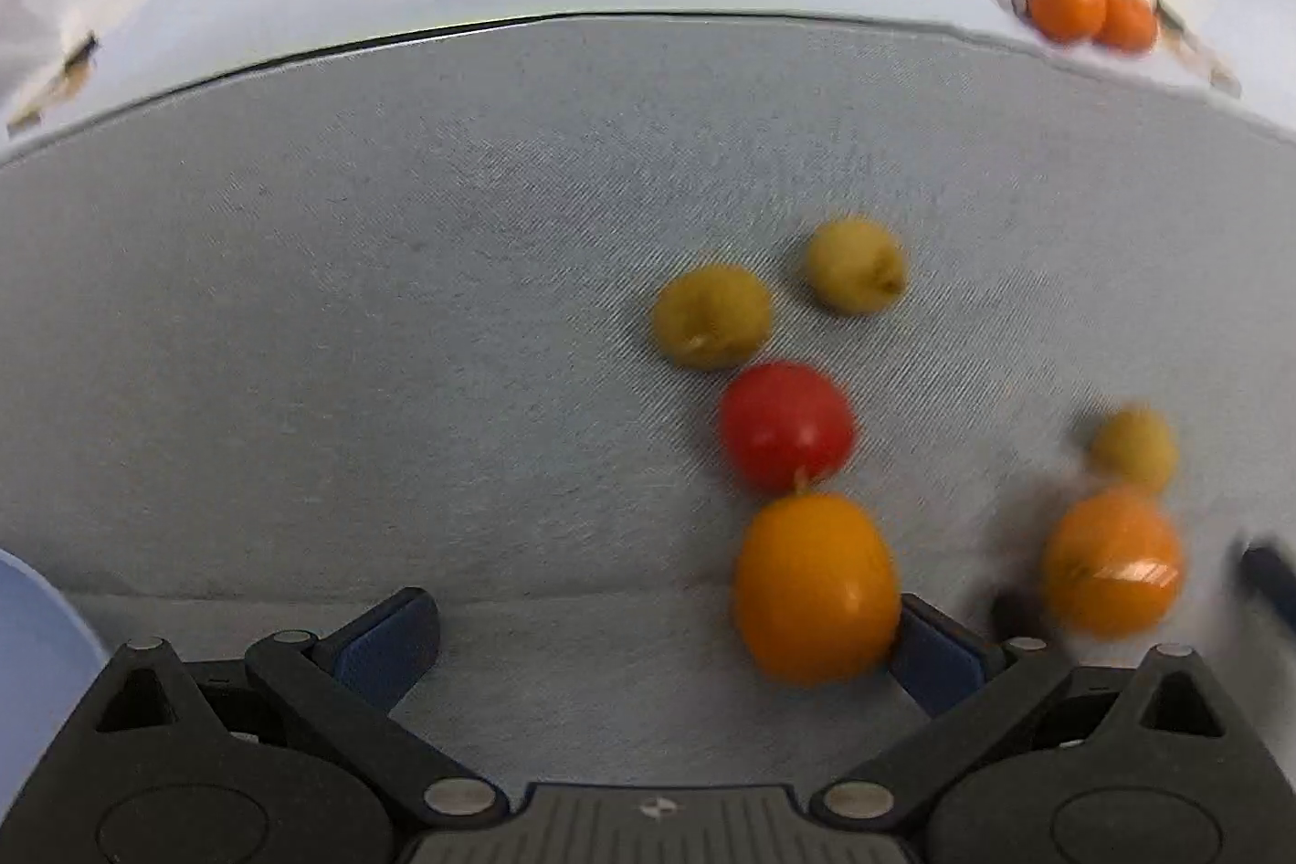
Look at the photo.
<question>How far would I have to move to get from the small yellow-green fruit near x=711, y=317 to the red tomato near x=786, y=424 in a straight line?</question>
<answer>0.03 m.</answer>
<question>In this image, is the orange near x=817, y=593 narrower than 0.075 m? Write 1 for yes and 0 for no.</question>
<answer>1</answer>
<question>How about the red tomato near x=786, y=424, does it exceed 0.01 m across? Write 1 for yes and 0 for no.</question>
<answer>1</answer>
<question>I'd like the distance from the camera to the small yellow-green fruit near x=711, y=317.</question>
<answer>0.16 m.</answer>
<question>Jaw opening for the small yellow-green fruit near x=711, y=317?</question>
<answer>0.03 m.</answer>
